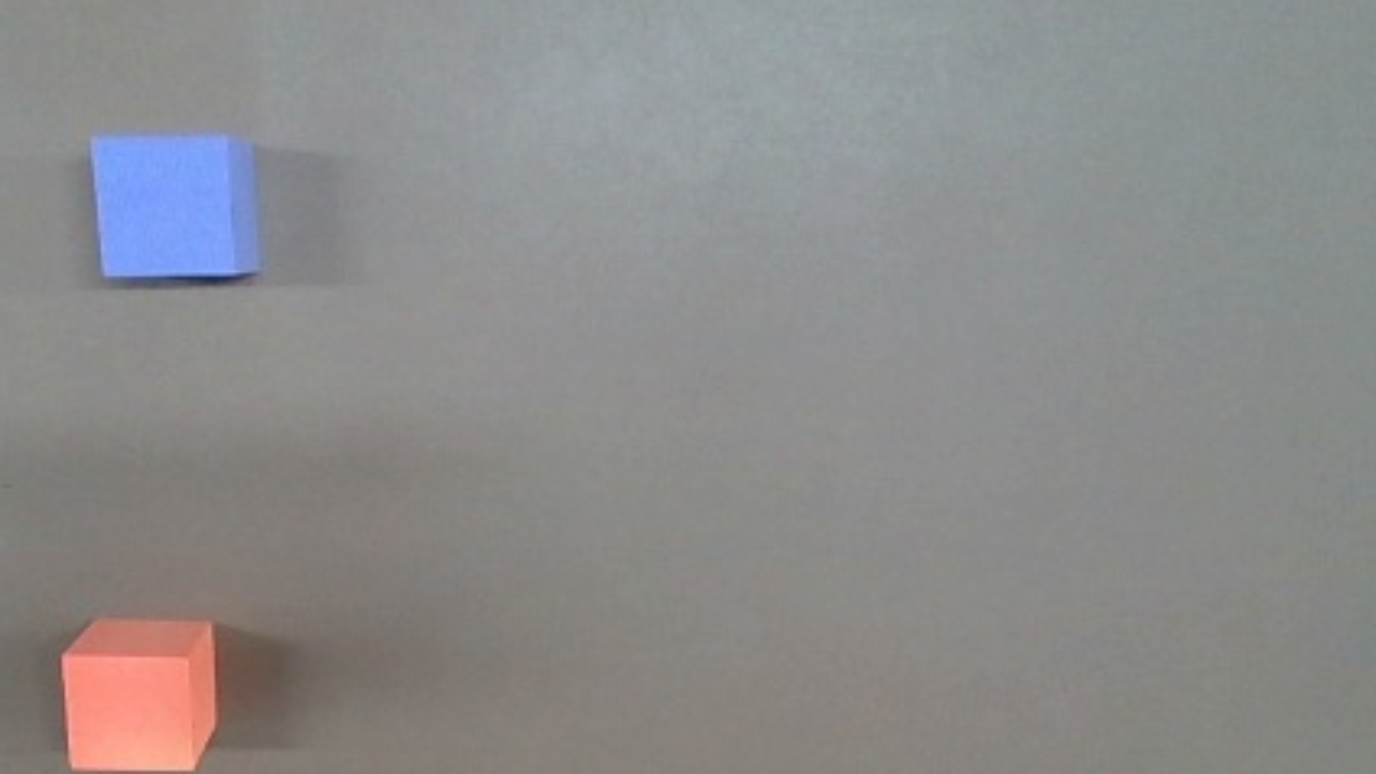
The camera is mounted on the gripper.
Q: If a horizontal line swept up the image from its bottom edge, which would it touch first, the blue block @ (177, 216) or the orange block @ (141, 678)?
[a] the blue block [b] the orange block
A: [b] the orange block
Q: Which of the blue block @ (177, 216) or the orange block @ (141, 678) sits with a smaller gap to the image's lower border?
[a] the blue block [b] the orange block
A: [b] the orange block
Q: Suppose a fan blew on the blue block @ (177, 216) from the side that faces away from the centre of the picture. Which way would it get pushed, left or right?
[a] right [b] left
A: [a] right
